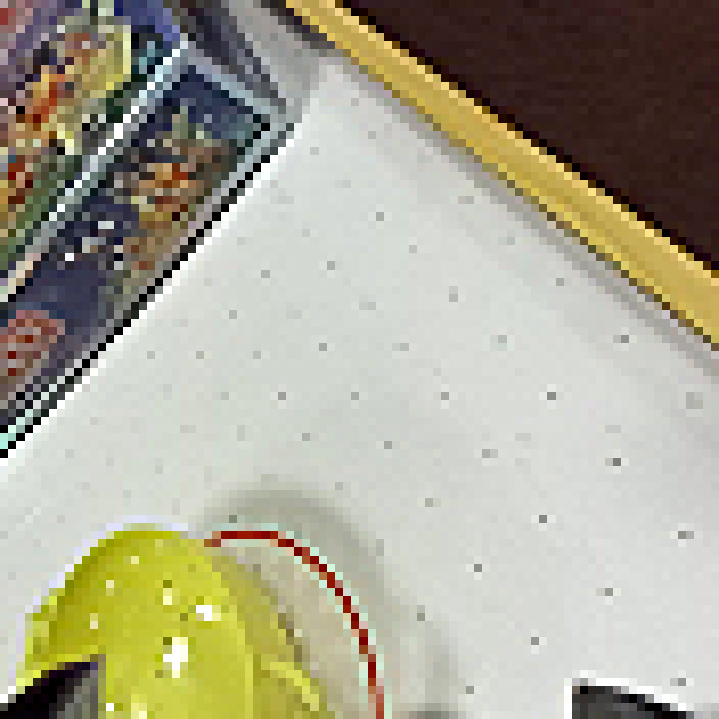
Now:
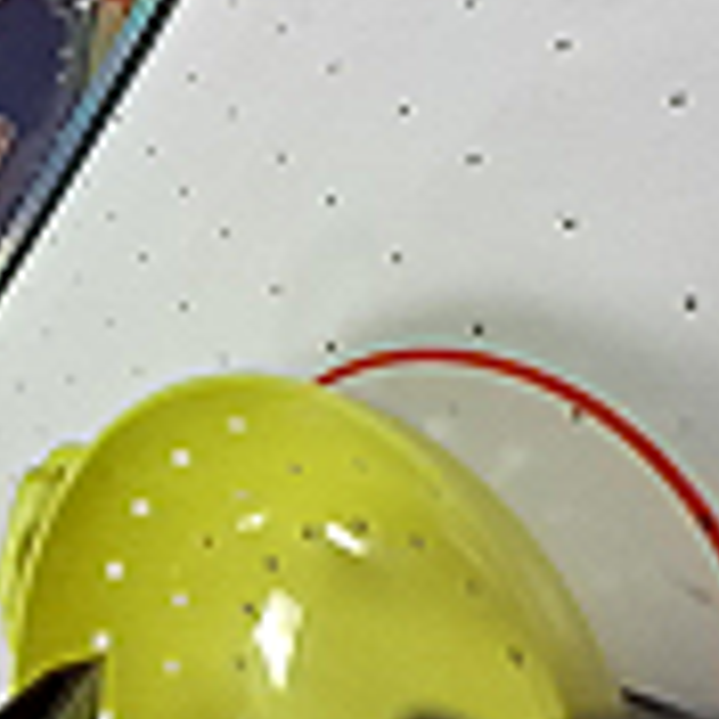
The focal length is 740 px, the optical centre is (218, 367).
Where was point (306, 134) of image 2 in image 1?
[238, 386]
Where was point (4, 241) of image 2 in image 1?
[50, 385]
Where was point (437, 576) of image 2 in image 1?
[261, 660]
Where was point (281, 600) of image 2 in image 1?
[186, 659]
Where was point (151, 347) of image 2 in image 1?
[136, 484]
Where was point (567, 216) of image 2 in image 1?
[345, 486]
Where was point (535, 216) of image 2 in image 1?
[332, 480]
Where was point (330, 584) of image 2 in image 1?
[212, 654]
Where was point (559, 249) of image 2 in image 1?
[339, 502]
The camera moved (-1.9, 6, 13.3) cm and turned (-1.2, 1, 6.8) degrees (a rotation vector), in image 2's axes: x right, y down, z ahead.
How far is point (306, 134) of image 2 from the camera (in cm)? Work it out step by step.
In image 1: (238, 386)
Lens distortion: small
With the camera's turn undone = (238, 386) rotated by (1.2, -1, -6.8) degrees = (226, 369)
Parallax in y = 369 - 134 = 235 px
Pixels from centre = 369 - 367 = 2 px
Depth = (focal length * move down - pixels from centre * move ahead) / parallax = (740 * 6 - 2 * 13.3) / 235 = (4440 - 26.6) / 235 = 4413.4 / 235 = 18.8 cm
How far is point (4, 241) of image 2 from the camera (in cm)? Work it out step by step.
In image 1: (50, 385)
Lens distortion: small
With the camera's turn undone = (50, 385) rotated by (1.2, -1, -6.8) degrees = (39, 390)
Parallax in y = 390 - 241 = 149 px
Pixels from centre = 390 - 367 = 23 px
Depth = (focal length * move down - pixels from centre * move ahead) / parallax = (740 * 6 - 23 * 13.3) / 149 = (4440 - 305.9) / 149 = 4134.1 / 149 = 27.7 cm
